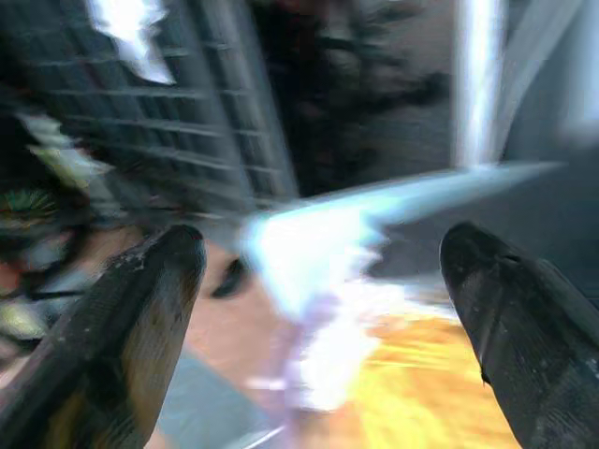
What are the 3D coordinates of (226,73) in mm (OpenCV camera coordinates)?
(-229, -444, 1102)

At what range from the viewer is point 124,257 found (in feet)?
0.242

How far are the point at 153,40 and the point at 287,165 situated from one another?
57.2 cm

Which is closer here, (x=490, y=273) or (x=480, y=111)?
(x=490, y=273)

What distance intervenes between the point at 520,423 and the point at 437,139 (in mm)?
994

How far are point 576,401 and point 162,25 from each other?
4.214 feet

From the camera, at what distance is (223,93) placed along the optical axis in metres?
1.125

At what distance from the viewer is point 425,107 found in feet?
3.118

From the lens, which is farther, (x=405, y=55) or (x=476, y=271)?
(x=405, y=55)

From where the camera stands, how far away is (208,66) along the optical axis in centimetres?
108.5

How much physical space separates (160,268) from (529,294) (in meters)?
0.067

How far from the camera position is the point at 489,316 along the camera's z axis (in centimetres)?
7.6

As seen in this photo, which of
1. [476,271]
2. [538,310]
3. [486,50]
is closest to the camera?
[538,310]

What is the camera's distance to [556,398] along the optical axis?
5.9 cm

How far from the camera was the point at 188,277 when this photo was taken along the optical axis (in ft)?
0.279

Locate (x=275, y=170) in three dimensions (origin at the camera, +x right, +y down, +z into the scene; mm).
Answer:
(-92, -175, 1242)

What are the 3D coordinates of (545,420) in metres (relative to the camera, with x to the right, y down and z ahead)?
(0.040, 0.033, 0.061)

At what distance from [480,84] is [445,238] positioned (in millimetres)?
895

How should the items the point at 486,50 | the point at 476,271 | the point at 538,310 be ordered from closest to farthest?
1. the point at 538,310
2. the point at 476,271
3. the point at 486,50

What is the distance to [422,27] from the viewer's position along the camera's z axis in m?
0.865

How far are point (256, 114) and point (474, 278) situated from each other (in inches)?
45.13

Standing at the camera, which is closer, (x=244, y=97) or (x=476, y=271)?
(x=476, y=271)

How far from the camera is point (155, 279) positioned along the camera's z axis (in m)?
0.069
